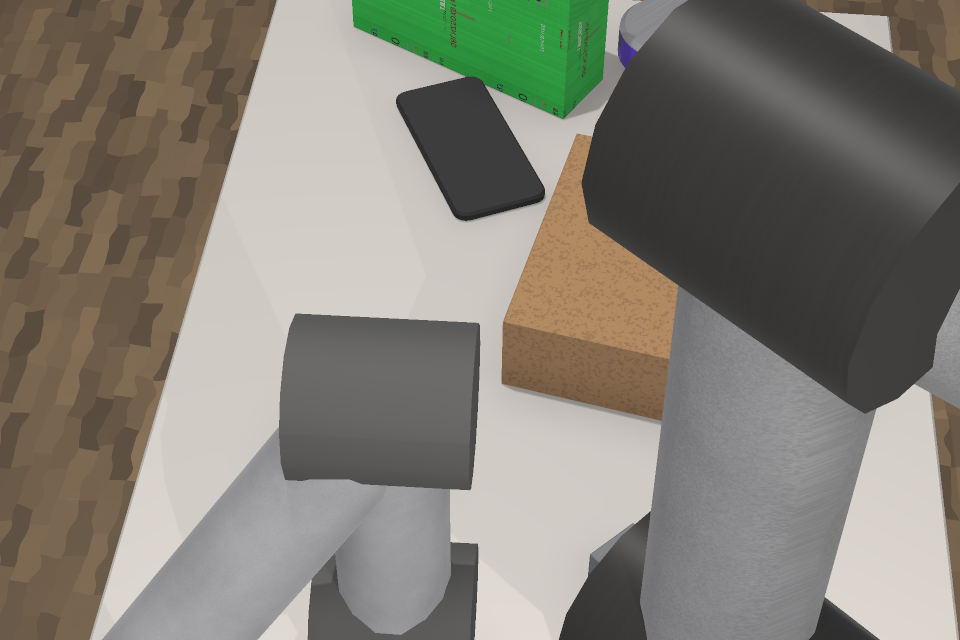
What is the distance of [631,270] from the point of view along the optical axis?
115.5 cm

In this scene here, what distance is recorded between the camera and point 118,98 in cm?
244.8

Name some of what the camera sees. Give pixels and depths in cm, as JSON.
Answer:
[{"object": "phone", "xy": [469, 148], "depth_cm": 132.6}]

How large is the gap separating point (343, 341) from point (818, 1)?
202.0cm

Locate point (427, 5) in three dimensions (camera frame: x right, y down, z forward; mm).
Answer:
(-43, -260, 1370)

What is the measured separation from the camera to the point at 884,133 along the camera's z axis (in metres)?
0.528

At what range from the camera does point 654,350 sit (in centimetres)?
110.5

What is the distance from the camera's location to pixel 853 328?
0.527 meters

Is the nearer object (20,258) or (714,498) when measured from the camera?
(714,498)

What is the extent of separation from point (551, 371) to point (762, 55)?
0.606m

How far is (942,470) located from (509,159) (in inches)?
36.04

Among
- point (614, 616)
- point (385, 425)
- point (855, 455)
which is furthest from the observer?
point (614, 616)

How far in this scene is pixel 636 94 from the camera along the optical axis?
56.6cm

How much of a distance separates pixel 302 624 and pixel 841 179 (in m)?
0.608

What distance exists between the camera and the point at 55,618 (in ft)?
6.068

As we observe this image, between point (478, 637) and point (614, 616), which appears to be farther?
point (478, 637)

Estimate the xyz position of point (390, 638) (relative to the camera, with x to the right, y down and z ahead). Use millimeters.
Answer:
(-47, 168, 876)

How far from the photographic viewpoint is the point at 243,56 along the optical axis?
251.6cm
